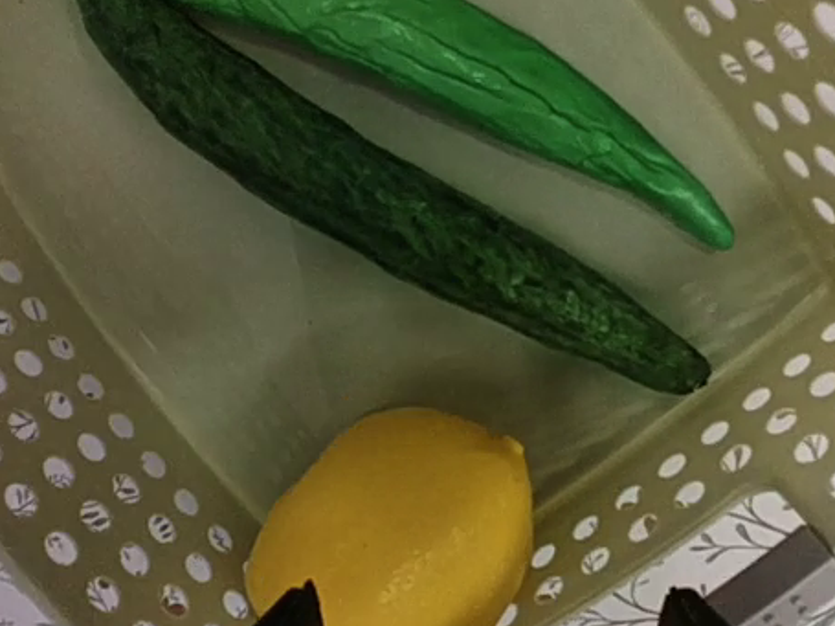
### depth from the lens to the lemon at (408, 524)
13.0 cm

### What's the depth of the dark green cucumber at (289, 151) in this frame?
14.1 cm

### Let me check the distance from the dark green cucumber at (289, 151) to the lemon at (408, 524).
9.0 cm

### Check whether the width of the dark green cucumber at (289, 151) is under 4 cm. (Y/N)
Y

